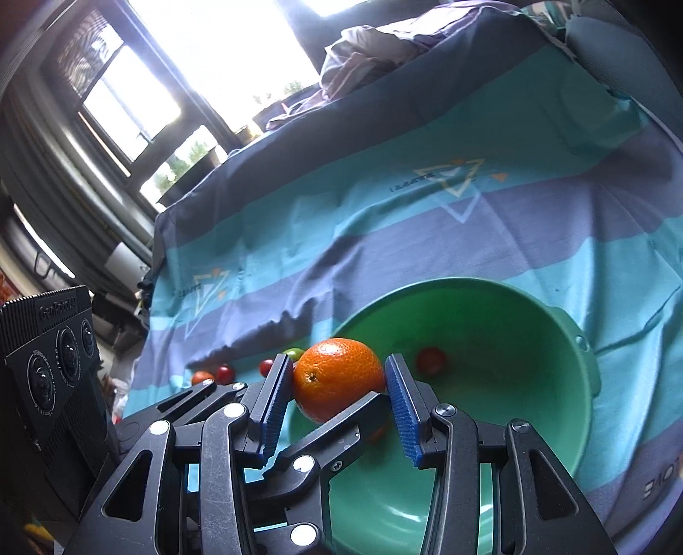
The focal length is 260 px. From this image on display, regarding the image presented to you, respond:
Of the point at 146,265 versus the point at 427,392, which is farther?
the point at 146,265

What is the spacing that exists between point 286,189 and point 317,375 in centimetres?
52.9

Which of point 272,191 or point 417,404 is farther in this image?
point 272,191

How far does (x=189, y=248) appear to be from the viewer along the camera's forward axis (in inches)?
25.34

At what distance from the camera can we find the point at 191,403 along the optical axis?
0.123 metres

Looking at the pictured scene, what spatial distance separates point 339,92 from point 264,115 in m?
0.866

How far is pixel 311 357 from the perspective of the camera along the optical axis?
0.388 feet

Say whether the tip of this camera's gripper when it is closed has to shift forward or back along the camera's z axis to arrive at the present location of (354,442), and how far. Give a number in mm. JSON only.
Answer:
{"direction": "back", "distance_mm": 45}

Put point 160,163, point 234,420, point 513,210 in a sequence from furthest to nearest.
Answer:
point 160,163, point 513,210, point 234,420

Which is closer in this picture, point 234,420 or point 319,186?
point 234,420

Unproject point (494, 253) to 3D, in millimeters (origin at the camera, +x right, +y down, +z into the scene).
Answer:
(180, -47, 270)

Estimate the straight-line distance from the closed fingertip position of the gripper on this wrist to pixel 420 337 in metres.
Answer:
0.129

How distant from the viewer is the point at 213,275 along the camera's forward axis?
2.003 feet

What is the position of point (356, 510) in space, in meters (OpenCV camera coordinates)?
(0.012, 0.166, 0.151)

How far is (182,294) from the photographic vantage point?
2.061 ft

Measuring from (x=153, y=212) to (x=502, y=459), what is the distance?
67.55 inches

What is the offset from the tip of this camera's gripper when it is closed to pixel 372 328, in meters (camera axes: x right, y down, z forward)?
(0.027, -0.006, 0.097)

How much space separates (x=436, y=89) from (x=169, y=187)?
1465 millimetres

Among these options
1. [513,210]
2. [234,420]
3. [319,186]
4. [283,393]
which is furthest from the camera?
[319,186]

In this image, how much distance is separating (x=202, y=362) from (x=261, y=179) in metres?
0.423

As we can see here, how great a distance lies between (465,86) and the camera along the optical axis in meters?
0.347

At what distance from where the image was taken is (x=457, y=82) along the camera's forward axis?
343 millimetres

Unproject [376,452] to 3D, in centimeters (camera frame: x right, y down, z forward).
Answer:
(3.2, 14.0, 20.0)

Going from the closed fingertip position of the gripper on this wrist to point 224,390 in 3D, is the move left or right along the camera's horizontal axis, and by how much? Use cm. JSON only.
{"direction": "left", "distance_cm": 6.4}

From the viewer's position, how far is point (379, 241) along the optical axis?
0.383 meters

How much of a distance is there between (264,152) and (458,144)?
0.433 meters

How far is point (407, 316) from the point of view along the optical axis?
0.730 feet
